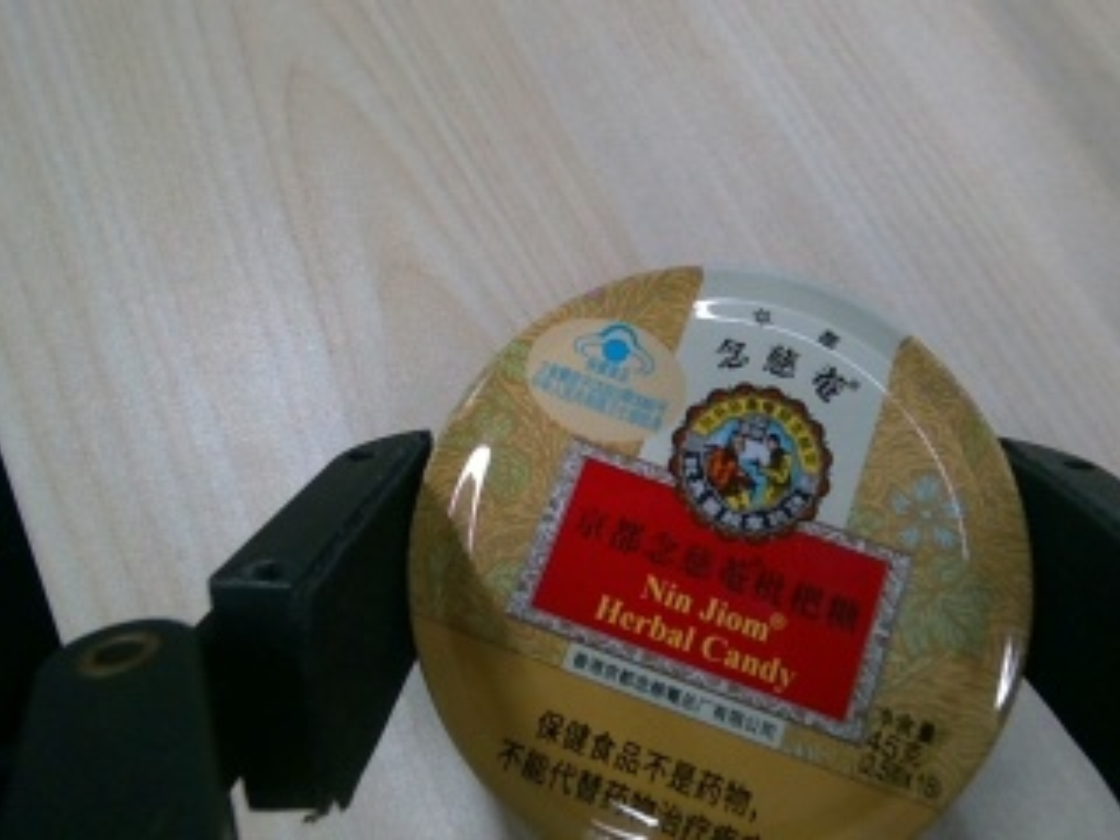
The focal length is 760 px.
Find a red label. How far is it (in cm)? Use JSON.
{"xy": [757, 610], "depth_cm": 7.1}
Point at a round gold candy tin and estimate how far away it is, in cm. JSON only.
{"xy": [719, 568], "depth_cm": 7.2}
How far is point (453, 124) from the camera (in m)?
0.13
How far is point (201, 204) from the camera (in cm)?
13.0
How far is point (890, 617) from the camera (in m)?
0.07
